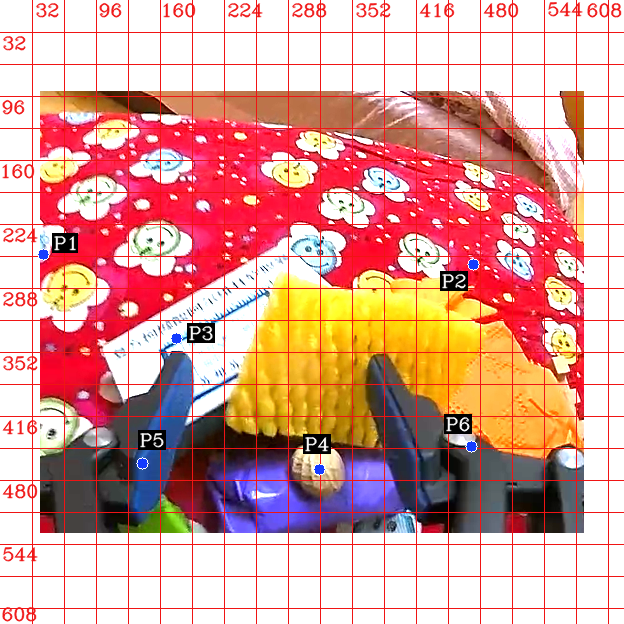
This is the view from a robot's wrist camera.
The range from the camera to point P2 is 249mm.
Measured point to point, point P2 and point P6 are 196mm apart.
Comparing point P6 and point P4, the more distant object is point P4.
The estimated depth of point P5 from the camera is 72mm.
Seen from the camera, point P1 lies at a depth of 169mm.
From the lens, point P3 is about 133mm away.
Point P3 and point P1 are 105mm apart.
